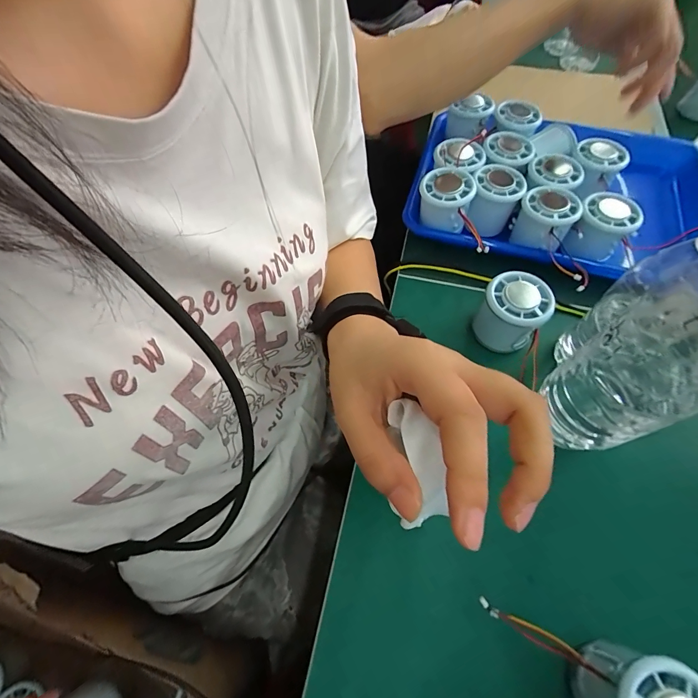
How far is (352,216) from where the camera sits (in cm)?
33.3

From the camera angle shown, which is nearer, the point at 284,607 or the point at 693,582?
the point at 693,582

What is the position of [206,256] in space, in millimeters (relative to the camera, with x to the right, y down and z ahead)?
(-72, -47, 184)

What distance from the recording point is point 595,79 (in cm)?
57.0

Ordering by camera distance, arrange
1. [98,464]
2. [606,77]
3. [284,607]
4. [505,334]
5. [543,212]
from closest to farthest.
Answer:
[98,464] → [505,334] → [543,212] → [284,607] → [606,77]

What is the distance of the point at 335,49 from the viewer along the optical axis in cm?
23.5

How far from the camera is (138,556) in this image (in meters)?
0.35

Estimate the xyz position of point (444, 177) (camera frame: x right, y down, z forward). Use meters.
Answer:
(0.106, -0.191, 0.402)

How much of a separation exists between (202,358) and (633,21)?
467 millimetres

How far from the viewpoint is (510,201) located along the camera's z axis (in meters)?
0.39

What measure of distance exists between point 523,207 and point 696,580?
0.35 meters

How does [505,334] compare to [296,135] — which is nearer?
[296,135]

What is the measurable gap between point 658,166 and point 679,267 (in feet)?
1.05

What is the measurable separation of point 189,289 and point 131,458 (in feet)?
0.29

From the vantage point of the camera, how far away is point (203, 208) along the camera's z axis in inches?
7.14

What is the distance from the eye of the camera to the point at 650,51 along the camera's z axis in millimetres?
329

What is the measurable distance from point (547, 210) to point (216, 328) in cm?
33.1

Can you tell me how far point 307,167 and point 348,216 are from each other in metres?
0.10

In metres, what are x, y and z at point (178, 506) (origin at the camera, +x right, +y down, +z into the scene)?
(-0.136, 0.126, 0.289)

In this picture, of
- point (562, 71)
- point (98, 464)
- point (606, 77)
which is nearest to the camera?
point (98, 464)

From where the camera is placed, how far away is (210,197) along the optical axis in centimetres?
18.3

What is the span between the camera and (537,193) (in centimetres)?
37.3
